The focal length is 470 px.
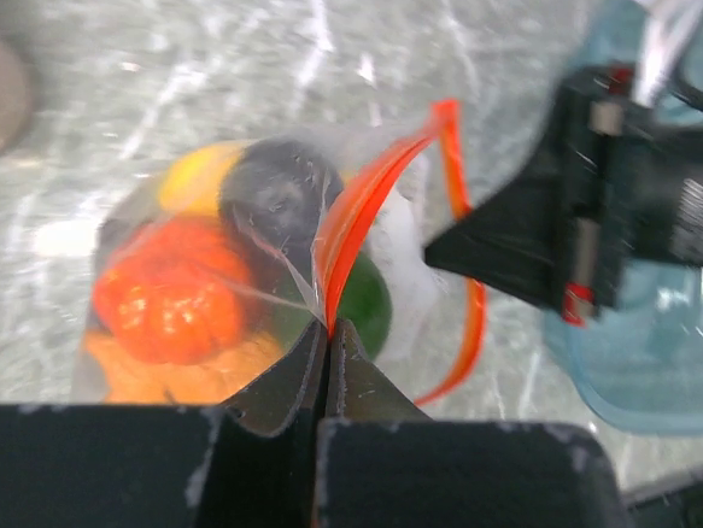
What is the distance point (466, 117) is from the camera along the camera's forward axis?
1.326 ft

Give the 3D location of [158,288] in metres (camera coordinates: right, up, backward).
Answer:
(-0.085, -0.011, -0.208)

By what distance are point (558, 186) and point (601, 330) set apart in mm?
304

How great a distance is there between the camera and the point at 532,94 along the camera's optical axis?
41.9 centimetres

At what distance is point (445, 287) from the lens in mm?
403

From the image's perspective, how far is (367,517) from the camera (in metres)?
0.03

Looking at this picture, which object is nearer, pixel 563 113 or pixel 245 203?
pixel 563 113

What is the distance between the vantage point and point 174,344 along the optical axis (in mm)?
206

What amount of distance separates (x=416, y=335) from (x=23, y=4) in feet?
1.23

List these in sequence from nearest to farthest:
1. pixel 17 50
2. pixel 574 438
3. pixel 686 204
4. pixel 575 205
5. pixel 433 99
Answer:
pixel 574 438 → pixel 686 204 → pixel 575 205 → pixel 17 50 → pixel 433 99

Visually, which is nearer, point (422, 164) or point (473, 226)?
point (473, 226)

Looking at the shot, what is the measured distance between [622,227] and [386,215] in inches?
8.93

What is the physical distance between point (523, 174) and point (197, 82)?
0.847ft

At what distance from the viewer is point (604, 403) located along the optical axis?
35.5 cm

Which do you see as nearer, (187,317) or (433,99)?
(187,317)

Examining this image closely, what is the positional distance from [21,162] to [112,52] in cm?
10.0

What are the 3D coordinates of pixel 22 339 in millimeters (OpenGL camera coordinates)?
(-231, -53, -327)

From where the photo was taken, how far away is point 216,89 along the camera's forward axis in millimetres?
355

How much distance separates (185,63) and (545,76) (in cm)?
30.6

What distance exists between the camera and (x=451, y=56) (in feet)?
1.31

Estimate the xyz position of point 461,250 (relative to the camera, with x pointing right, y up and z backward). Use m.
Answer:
(0.057, 0.007, -0.246)

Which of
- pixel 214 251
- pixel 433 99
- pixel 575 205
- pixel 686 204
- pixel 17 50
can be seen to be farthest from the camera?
pixel 433 99

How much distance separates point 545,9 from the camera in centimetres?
42.0
